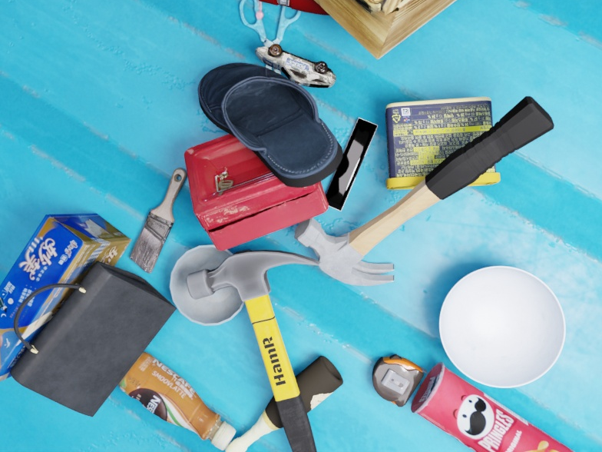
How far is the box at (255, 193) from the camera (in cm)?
88.8
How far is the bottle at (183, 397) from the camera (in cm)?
93.9
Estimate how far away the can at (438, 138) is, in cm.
88.8
